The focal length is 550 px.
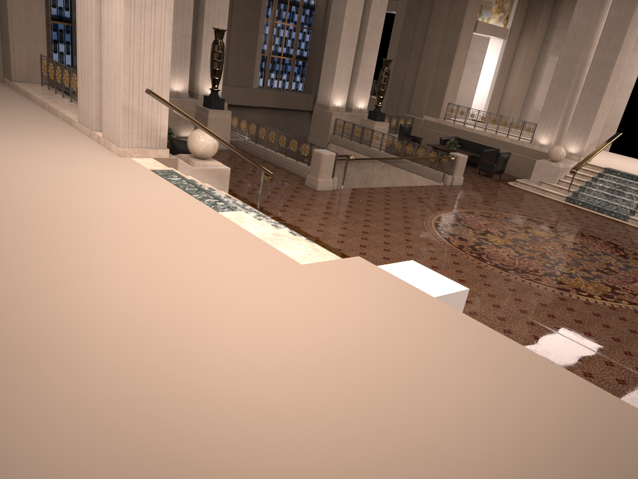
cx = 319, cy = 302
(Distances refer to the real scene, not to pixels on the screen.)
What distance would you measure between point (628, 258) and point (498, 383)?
9118 millimetres

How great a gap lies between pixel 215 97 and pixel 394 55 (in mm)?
10747

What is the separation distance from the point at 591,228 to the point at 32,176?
39.2 ft

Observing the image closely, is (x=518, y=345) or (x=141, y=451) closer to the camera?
(x=141, y=451)

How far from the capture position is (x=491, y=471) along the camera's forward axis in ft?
9.72

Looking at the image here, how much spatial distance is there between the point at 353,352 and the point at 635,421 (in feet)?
6.33

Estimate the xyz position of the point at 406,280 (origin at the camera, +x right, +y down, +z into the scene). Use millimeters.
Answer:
(915, -232, 5739)

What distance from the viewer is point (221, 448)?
2.77m

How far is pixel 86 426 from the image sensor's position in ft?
9.02

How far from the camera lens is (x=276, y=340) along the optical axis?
3.84m

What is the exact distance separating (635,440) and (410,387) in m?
1.44

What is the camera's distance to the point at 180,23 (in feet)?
45.3

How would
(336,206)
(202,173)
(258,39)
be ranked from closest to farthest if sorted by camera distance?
(202,173), (336,206), (258,39)

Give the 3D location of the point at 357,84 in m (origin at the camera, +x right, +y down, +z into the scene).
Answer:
(1.27, -7.25, 18.26)

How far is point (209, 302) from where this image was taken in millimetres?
4187

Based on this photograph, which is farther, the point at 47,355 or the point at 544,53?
the point at 544,53

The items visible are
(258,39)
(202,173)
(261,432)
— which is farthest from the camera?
(258,39)

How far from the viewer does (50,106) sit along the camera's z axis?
975 cm

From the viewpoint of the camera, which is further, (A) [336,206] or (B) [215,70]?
(B) [215,70]

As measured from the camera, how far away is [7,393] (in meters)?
2.87

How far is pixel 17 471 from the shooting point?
2419 mm

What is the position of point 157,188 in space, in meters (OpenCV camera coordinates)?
(-1.97, -1.39, 6.68)

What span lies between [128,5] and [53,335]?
5.42 meters
